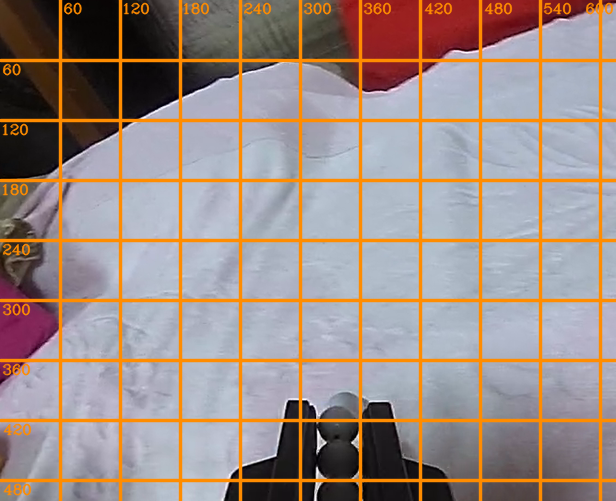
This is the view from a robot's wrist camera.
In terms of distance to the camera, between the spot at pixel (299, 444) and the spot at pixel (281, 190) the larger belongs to the spot at pixel (281, 190).
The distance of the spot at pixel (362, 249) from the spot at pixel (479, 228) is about 0.080 m.
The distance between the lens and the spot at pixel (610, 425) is 0.177 m.
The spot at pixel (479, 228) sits 0.309 m from the camera.
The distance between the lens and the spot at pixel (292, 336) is 0.321 m.
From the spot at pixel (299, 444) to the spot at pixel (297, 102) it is 0.511 m.
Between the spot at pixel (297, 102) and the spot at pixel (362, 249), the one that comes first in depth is the spot at pixel (362, 249).
